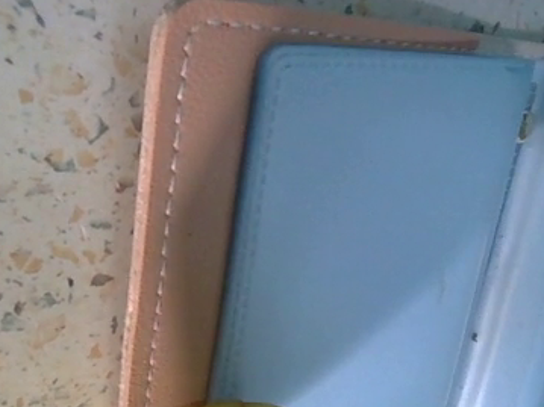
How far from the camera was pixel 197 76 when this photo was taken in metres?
0.071

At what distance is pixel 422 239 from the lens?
0.102 metres

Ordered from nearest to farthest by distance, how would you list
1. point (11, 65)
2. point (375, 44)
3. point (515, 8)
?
point (11, 65)
point (375, 44)
point (515, 8)

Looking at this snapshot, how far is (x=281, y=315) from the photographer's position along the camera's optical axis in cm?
8.8

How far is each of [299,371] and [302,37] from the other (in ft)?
0.169

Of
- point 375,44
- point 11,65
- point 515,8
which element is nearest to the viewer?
point 11,65

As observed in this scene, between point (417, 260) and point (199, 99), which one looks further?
point (417, 260)

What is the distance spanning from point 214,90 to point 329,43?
0.019 metres

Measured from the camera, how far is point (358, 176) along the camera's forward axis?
0.288 feet

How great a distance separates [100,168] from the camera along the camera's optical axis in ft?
0.245

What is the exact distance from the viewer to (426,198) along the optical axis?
9.9cm

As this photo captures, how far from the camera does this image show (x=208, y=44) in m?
0.071

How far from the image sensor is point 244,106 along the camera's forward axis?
0.076 m

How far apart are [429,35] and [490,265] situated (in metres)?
0.053

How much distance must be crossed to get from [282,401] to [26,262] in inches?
1.84

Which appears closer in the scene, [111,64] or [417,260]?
[111,64]

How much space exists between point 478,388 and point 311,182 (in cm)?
8.0

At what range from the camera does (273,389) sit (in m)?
0.093

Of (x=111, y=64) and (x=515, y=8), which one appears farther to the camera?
(x=515, y=8)

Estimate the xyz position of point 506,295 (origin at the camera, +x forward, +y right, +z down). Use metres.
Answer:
(0.130, 0.051, 0.020)

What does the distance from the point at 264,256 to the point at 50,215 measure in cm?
2.9

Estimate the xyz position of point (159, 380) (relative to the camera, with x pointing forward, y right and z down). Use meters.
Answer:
(0.083, -0.016, 0.025)

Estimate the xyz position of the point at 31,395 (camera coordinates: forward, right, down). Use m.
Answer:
(0.079, -0.033, 0.027)
